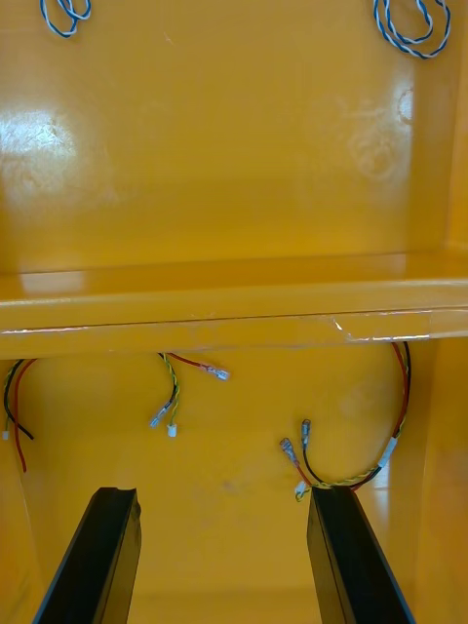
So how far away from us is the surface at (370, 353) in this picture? around 261 millimetres
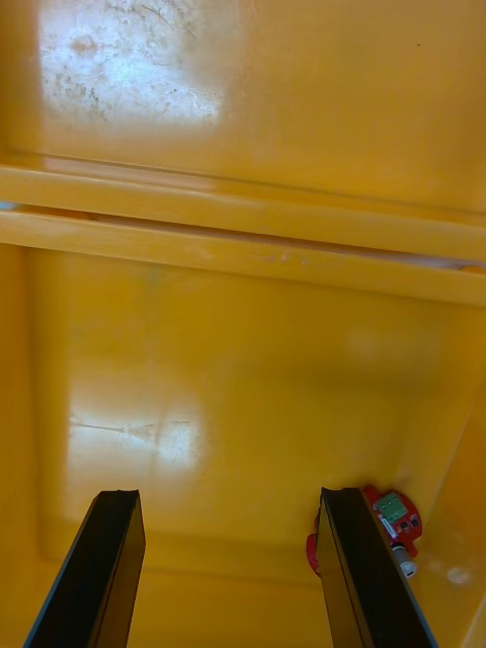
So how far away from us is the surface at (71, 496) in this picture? around 302 millimetres
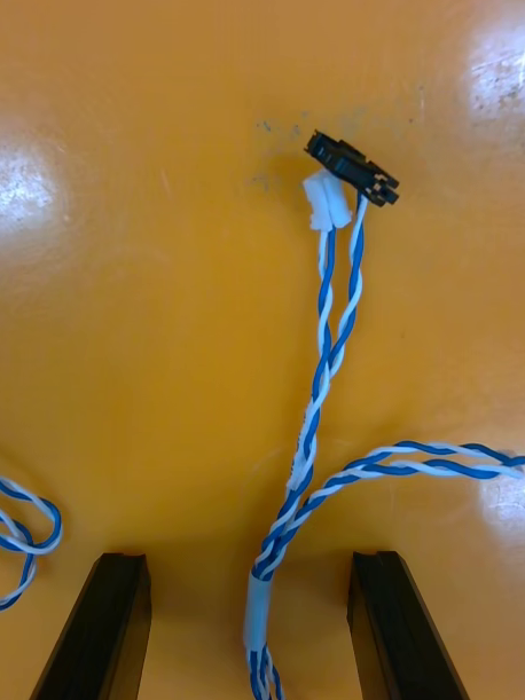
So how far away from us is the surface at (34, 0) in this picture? around 65 millimetres
